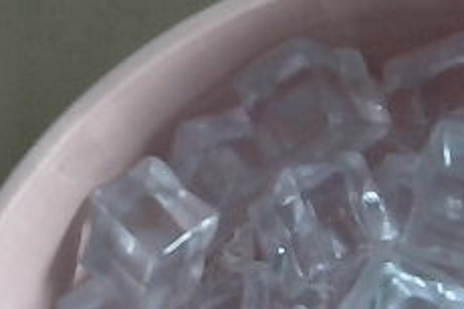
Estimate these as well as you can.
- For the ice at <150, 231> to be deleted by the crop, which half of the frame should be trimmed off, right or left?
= left
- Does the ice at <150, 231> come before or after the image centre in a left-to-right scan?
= before
